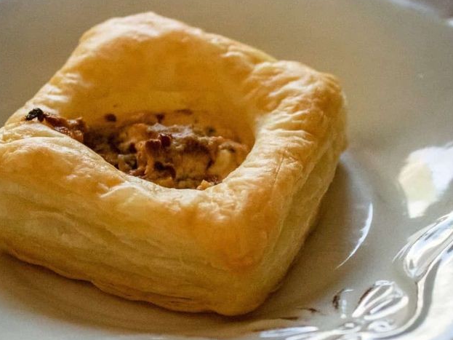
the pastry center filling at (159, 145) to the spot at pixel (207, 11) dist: 0.094 m.
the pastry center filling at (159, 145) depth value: 0.344 m.
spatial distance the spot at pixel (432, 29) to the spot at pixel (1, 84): 0.139 m.
